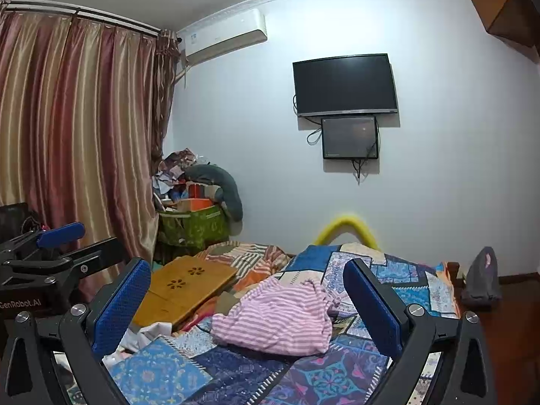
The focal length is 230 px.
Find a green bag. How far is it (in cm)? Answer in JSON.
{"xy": [201, 228], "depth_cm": 174.3}
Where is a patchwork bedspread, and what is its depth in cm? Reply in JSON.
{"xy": [187, 385], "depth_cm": 34.1}
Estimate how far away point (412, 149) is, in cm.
124.1
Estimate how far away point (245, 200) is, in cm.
195.4
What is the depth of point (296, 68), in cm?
150.7
